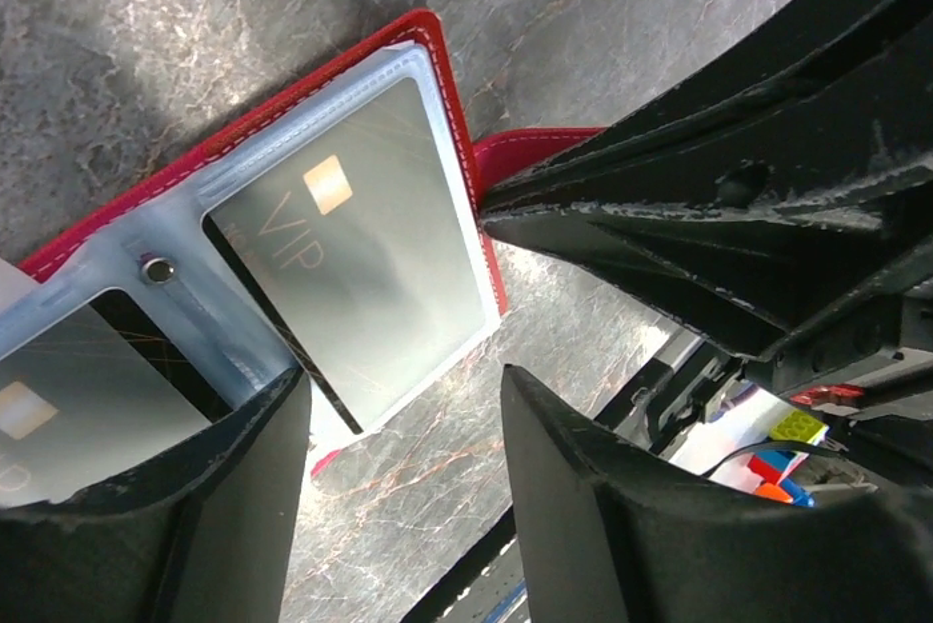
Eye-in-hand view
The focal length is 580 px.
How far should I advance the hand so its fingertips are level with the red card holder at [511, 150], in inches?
Around 2.0 inches to go.
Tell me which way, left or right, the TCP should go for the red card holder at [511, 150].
The answer is right.
